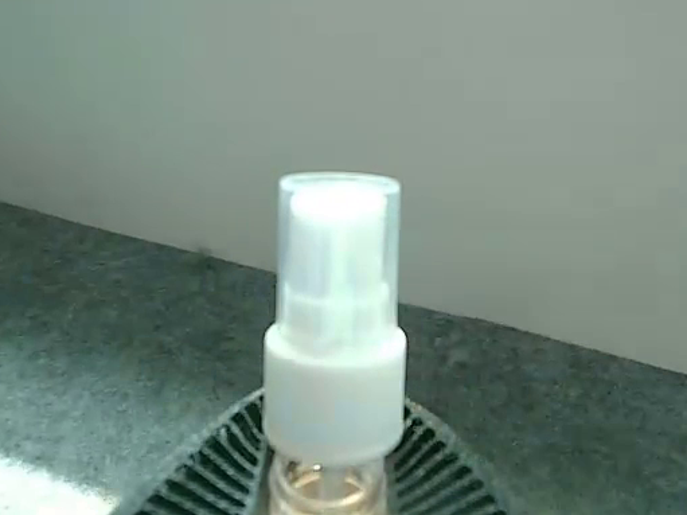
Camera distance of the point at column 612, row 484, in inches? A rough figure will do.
9 inches
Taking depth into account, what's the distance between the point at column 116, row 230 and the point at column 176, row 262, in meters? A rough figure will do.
0.06 meters
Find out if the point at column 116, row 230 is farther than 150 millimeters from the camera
yes
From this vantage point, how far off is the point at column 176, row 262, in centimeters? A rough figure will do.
35 centimeters
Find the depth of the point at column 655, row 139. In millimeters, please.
236 millimeters
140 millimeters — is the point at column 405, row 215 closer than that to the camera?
no
